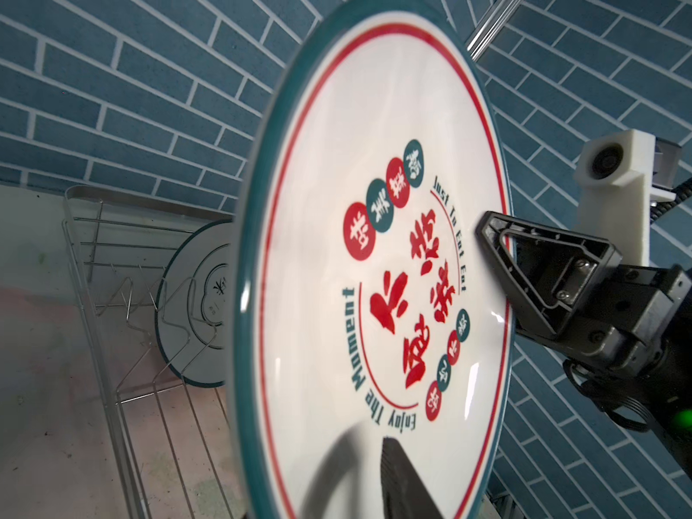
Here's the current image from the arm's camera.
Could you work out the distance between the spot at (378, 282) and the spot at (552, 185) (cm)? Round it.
The spot at (552, 185) lies at a distance from the spot at (378, 282) of about 65 cm.
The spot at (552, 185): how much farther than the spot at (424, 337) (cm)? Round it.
The range offset of the spot at (552, 185) beyond the spot at (424, 337) is 46 cm.
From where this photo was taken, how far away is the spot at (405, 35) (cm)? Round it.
In camera coordinates, the spot at (405, 35) has a depth of 11 cm.
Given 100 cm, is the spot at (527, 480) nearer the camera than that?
Yes
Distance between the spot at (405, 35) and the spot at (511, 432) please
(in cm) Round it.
The actual distance between the spot at (405, 35) and the spot at (511, 432) is close to 73 cm.
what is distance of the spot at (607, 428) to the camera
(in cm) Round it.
The image puts the spot at (607, 428) at a depth of 52 cm.
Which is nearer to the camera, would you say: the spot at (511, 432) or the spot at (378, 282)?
Comparing how far the spot at (511, 432) and the spot at (378, 282) are from the camera, the nearer is the spot at (378, 282).
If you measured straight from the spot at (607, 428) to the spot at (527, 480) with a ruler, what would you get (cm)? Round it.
The estimated distance from the spot at (527, 480) to the spot at (607, 428) is 18 cm.
